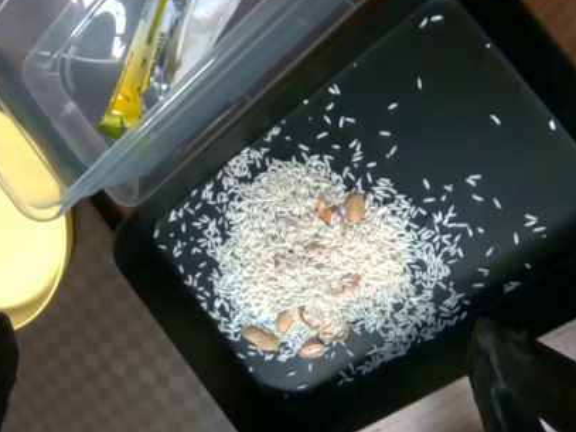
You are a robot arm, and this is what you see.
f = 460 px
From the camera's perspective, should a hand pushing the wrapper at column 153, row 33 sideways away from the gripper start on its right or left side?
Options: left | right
right
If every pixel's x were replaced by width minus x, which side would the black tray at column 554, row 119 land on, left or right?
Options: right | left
left
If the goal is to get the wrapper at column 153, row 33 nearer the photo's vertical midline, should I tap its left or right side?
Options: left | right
left
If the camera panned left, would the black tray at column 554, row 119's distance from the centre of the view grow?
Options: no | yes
yes
